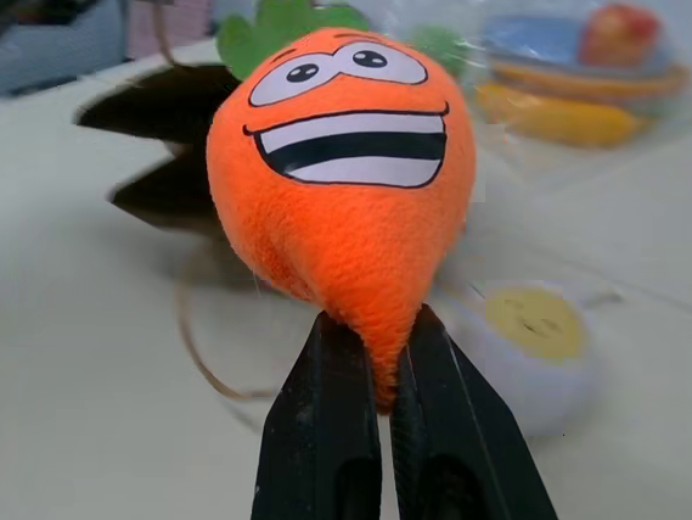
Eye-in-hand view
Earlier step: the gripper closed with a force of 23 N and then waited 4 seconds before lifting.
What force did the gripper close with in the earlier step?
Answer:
23 N
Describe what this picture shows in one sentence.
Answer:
A black gripper holds an orange plush toy with a cartoon face and green top above a pale surface, with other blurry objects in the background.
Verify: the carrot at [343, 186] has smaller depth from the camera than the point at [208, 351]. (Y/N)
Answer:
Y.
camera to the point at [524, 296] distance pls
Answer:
228 mm.
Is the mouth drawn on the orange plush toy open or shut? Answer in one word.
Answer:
Open
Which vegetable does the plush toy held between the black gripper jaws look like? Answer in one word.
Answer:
Carrot
